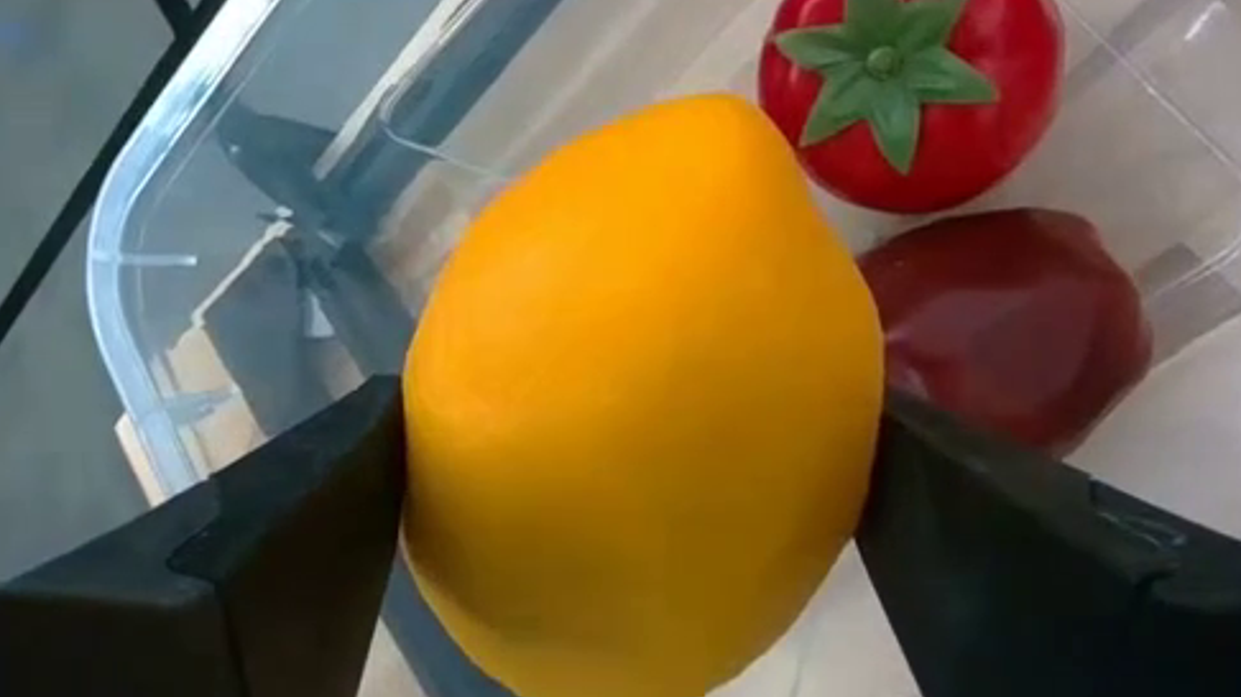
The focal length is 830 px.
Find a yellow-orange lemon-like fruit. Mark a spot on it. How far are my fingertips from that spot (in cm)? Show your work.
Where the fingertips would meet: pixel (625, 410), depth ≈ 11.0 cm
Yellow-orange lemon-like fruit: pixel (639, 399), depth ≈ 8.2 cm
Forward = object depth − fingertip depth = 8.2 − 11.0 = -2.8 cm
Right of the fingertips ≈ -0.1 cm
Down from the fingertips ≈ -0.6 cm
Total distance = √(forward² + right² + down²) = √((-2.8)² + (-0.1)² + (-0.6)²) = 2.9 cm
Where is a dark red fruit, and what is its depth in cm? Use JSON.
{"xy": [1007, 322], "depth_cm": 17.2}
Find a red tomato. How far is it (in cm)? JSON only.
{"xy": [912, 49], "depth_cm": 17.8}
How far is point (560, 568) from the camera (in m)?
0.086
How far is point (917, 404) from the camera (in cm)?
9.5
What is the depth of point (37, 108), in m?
2.025
